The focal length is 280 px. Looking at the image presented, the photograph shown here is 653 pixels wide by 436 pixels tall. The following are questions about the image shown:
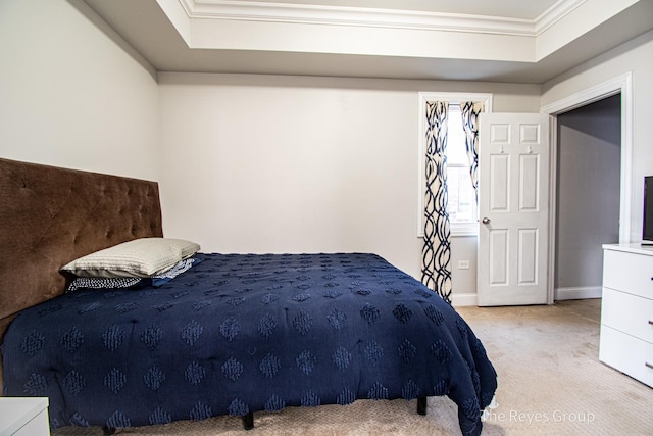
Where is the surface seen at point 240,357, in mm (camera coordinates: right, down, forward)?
(-375, 608, 1200)

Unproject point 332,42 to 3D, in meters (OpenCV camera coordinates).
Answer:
(0.05, -1.60, 2.52)

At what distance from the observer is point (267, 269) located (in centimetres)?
206

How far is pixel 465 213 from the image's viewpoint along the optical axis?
3324mm

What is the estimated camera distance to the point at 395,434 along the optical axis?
53.9 inches

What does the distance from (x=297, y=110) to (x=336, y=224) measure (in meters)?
1.30

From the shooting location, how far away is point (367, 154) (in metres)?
3.08

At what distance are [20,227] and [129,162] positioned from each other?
4.04 feet

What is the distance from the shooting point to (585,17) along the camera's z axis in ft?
7.39

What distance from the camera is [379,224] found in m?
3.11

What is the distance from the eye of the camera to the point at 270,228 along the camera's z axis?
300 centimetres

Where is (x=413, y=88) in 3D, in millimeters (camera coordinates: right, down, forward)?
(981, -1457, 3104)

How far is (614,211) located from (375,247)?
10.1 feet

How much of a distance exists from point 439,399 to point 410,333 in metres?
0.70

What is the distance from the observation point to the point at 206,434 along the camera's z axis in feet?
4.52

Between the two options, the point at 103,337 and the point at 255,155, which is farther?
the point at 255,155

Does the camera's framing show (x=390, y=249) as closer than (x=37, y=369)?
No

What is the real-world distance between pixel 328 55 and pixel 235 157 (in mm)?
1370

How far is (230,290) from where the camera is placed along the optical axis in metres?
1.53

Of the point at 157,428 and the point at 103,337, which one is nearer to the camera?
the point at 103,337

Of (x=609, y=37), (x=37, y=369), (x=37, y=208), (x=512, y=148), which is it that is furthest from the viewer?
(x=512, y=148)

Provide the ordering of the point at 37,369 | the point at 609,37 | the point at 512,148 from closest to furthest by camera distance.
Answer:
the point at 37,369 → the point at 609,37 → the point at 512,148

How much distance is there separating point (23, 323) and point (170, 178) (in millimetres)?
1950
